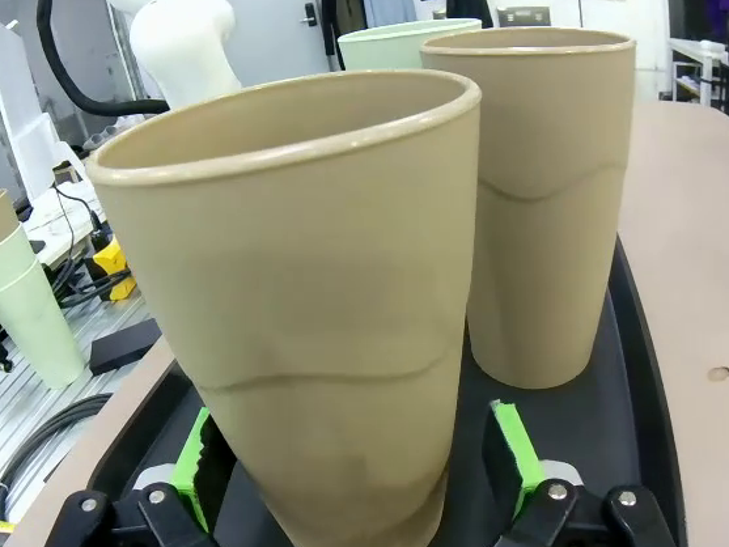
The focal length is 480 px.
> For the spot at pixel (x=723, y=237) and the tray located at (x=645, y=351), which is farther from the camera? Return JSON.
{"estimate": "spot at pixel (x=723, y=237)"}
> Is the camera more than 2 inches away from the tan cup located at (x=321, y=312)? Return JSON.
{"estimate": true}
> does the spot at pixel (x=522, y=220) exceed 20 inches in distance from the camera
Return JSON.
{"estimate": false}
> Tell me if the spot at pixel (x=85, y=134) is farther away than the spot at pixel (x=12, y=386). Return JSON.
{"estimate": true}
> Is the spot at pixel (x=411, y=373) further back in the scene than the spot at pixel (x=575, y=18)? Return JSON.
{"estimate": false}
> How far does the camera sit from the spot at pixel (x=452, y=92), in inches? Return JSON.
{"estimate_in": 3.8}
